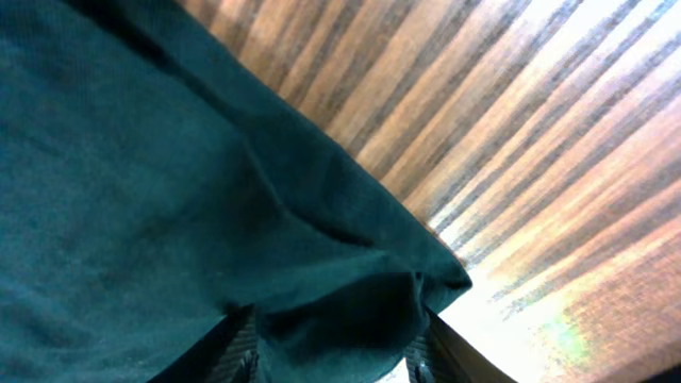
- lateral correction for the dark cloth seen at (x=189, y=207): left
